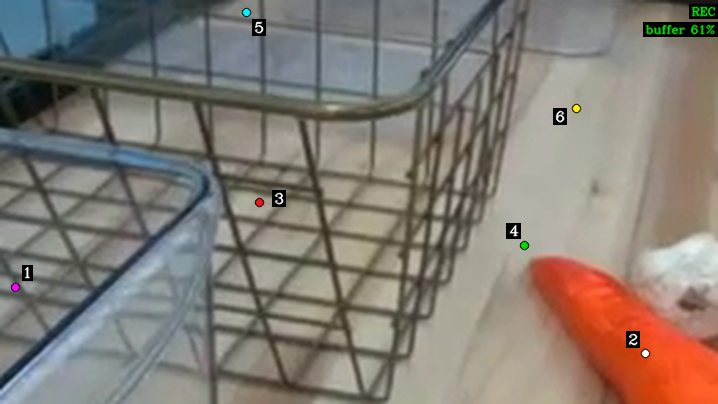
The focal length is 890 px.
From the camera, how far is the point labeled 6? It's about 522 mm away.
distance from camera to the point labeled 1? Estimated at 375 mm.
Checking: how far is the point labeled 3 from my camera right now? I'd estimate 443 mm.
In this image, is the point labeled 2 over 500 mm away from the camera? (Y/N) N
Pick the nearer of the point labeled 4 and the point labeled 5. The point labeled 4 is nearer.
